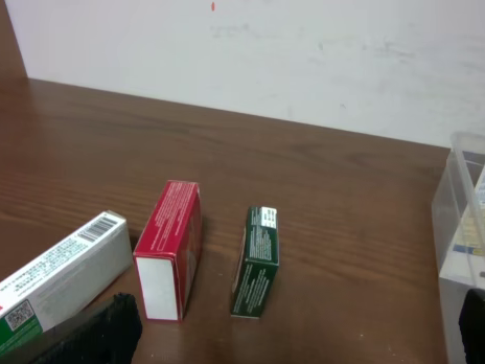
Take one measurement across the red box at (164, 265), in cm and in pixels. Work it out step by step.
Actual size ≈ 10.9 cm
Endpoints: (150, 318), (186, 182)
Apparent size = √((186 − 150)² + (318 − 182)²) = 141 px
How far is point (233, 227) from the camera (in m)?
0.358
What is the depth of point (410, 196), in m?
0.455
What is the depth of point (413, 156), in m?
0.556
